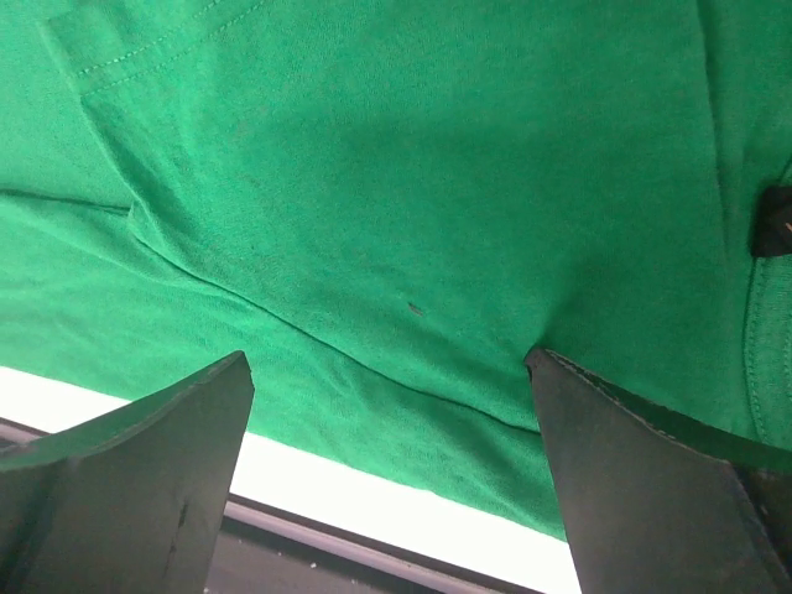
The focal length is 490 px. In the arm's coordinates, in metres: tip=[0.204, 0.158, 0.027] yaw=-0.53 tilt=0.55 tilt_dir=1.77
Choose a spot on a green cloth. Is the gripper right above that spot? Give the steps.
Green cloth: pixel (433, 162)
Going straight down, the gripper lands at: (416, 329)
Error right in the picture ≈ 0.003 m
Error up in the picture ≈ 0.055 m
Picture right, in the arm's axes = (cos(yaw), sin(yaw)) = (cos(-0.53), sin(-0.53)) = (0.863, -0.506)
Picture up, in the arm's axes = (-sin(yaw), cos(yaw)) = (0.506, 0.863)
Move = error right × picture right + error up × picture up = 0.003 × (0.863, -0.506) + 0.055 × (0.506, 0.863) = (0.030, 0.046) m
Target = tip + move = (0.204, 0.158) + (0.030, 0.046) = (0.234, 0.204) m
Distance to move = √(0.030² + 0.046²) = 0.055 m
Lined up (within 0.02 m)? 0.055 ≥ 0.02, so no
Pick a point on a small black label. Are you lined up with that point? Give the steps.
Small black label: pixel (774, 222)
Going straight down, the gripper lands at: (416, 329)
Error right in the picture ≈ 0.090 m
Error up in the picture ≈ 0.046 m
Picture right, in the arm's axes = (cos(yaw), sin(yaw)) = (cos(-0.53), sin(-0.53)) = (0.863, -0.506)
Picture up, in the arm's axes = (-sin(yaw), cos(yaw)) = (0.506, 0.863)
Move = error right × picture right + error up × picture up = 0.090 × (0.863, -0.506) + 0.046 × (0.506, 0.863) = (0.101, -0.006) m
Target = tip + move = (0.204, 0.158) + (0.101, -0.006) = (0.305, 0.152) m
Distance to move = √(0.101² + (-0.006)²) = 0.101 m
Lined up (within 0.02 m)? 0.101 ≥ 0.02, so no
